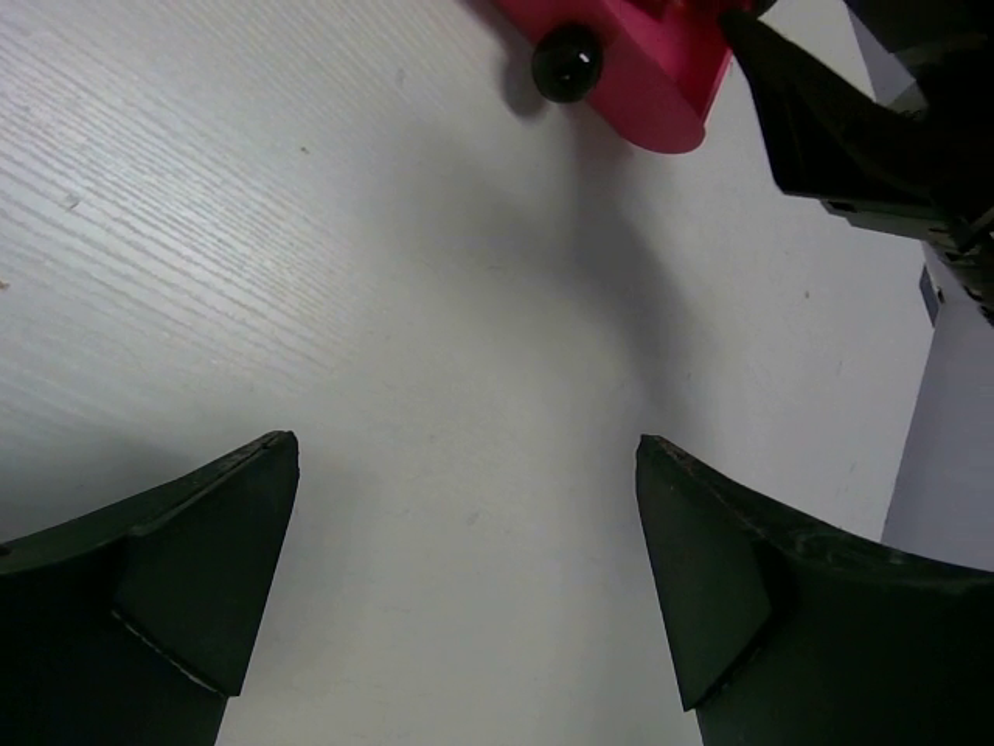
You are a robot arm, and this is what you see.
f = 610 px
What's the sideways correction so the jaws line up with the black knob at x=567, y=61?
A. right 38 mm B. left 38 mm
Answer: A
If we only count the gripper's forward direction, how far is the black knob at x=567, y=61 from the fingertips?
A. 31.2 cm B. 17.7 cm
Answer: B
